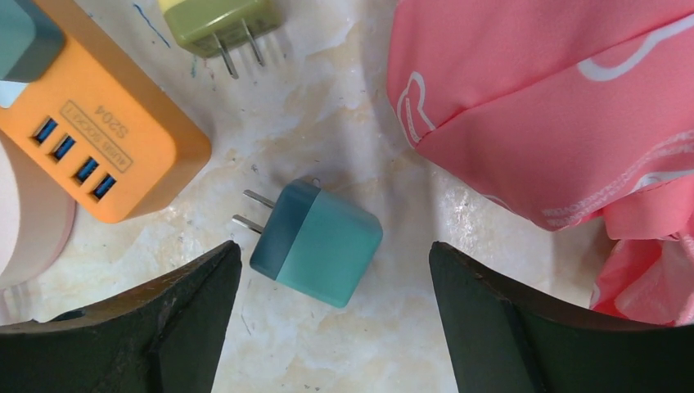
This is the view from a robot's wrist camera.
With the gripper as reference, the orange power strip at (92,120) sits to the left.
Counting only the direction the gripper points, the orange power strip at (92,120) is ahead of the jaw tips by 3.1 centimeters.
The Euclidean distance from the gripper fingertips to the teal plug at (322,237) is 1.0 centimeters.
